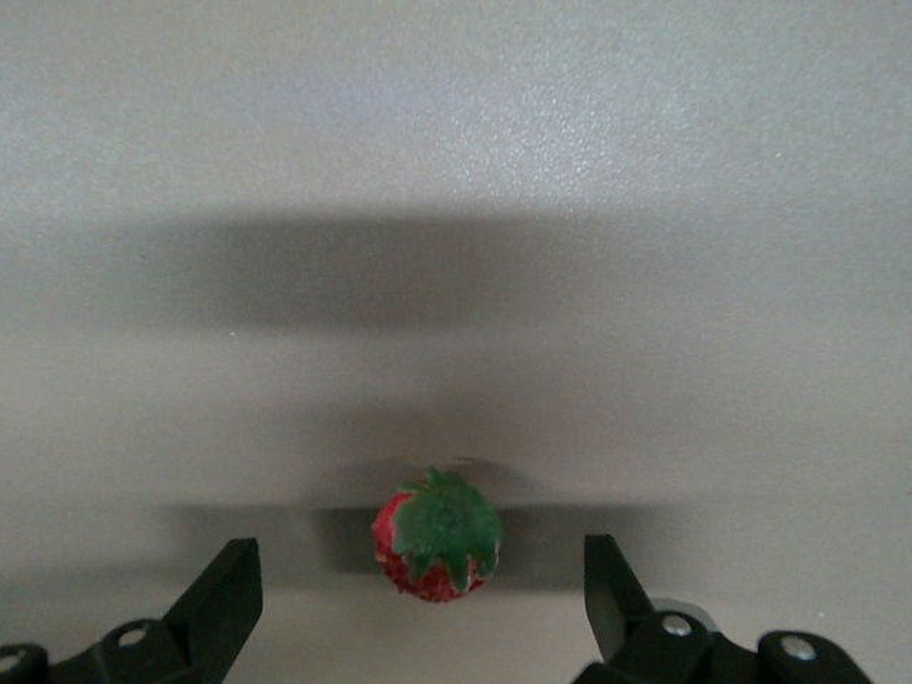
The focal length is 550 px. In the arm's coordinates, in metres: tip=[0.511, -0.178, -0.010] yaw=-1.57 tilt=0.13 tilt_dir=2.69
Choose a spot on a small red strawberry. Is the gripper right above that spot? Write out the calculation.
Small red strawberry: at (438, 527)
Going straight down, the gripper lands at: (423, 544)
Offset right in the image ≈ 0.007 m
Offset up in the image ≈ 0.021 m
Image right, in the arm's axes = (cos(yaw), sin(yaw)) = (cos(-1.57), sin(-1.57)) = (0.001, -1.000)
Image up, in the arm's axes = (-sin(yaw), cos(yaw)) = (1.000, 0.001)
Move = offset right × image right + offset up × image up = 0.007 × (0.001, -1.000) + 0.021 × (1.000, 0.001) = (0.021, -0.007) m
New position = tip + move = (0.511, -0.178) + (0.021, -0.007) = (0.532, -0.185) m
Length of the move = √(0.021² + (-0.007)²) = 0.022 m
Lined up (within 0.02 m)? 0.022 ≥ 0.02, so no
